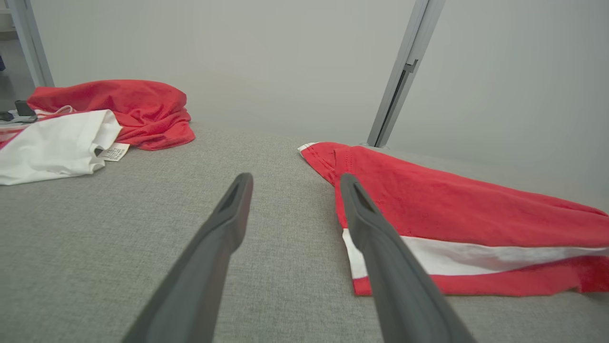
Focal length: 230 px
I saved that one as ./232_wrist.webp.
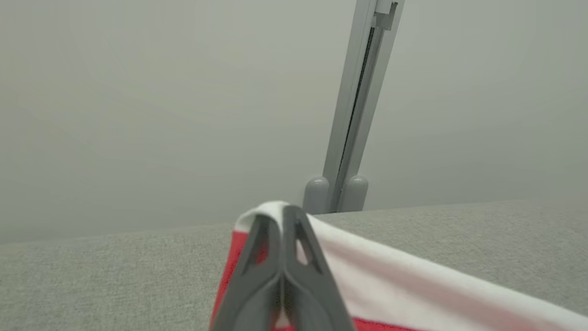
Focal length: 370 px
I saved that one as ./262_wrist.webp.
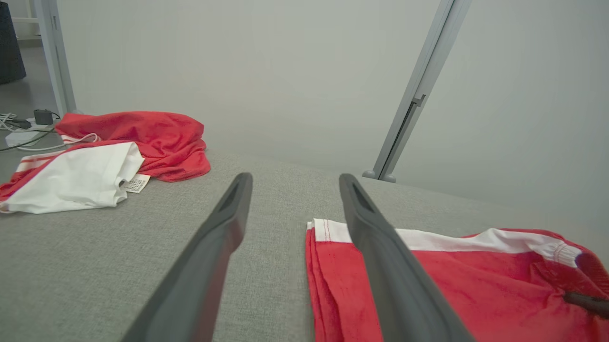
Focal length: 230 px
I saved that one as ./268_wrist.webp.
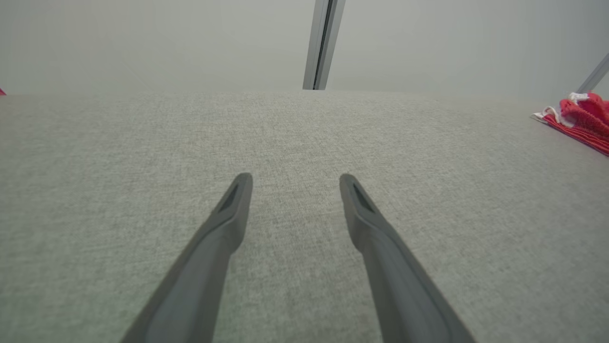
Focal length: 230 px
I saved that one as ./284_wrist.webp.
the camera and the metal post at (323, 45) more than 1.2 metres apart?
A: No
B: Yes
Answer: A: No
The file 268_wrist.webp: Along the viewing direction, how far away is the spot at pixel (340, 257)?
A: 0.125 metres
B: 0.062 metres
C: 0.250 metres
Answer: C: 0.250 metres
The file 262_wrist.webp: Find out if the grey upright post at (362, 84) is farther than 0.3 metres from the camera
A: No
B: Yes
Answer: B: Yes
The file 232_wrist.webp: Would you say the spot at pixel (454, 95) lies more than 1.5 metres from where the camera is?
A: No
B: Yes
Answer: A: No
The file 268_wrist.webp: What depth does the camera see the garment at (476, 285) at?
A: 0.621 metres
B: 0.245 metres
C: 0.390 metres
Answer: B: 0.245 metres
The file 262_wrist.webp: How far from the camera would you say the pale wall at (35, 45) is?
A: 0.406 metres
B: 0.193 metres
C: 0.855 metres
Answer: A: 0.406 metres
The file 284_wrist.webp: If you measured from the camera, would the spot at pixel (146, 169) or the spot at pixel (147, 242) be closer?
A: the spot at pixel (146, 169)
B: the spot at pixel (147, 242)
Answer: B: the spot at pixel (147, 242)
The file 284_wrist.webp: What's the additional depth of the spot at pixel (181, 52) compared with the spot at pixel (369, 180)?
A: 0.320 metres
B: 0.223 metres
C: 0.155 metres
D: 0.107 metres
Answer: A: 0.320 metres
